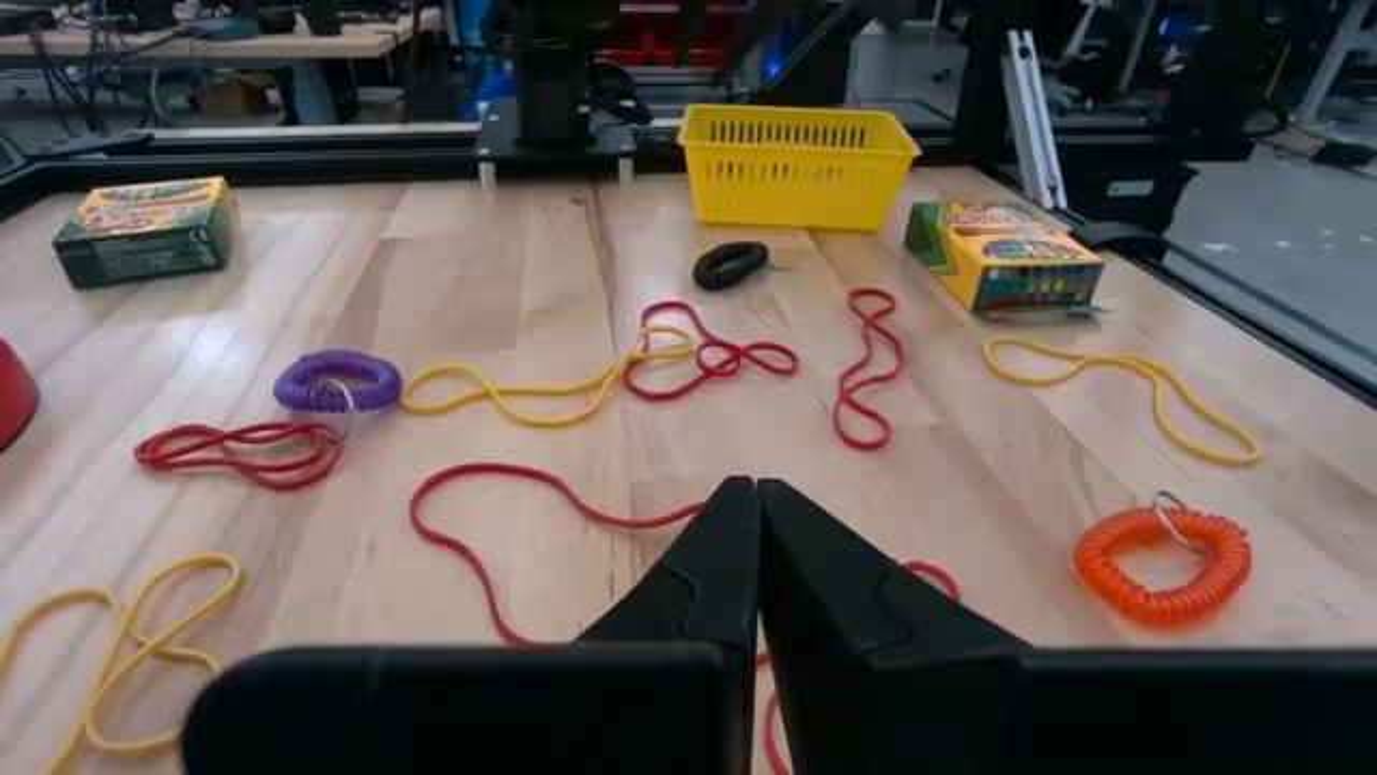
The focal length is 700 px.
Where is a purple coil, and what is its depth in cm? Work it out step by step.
Location: (366, 373)
Edge pixels: (278, 381), (401, 381)
Apparent span = 401 - 278 = 123 px
Actual span ~ 4.9 cm
Distance = focal length * actual span / apparent span = 700 * 4.9 / 123 = 27.9 cm
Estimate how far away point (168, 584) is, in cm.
21.4
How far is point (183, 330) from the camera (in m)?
0.344
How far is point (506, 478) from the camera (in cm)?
25.8
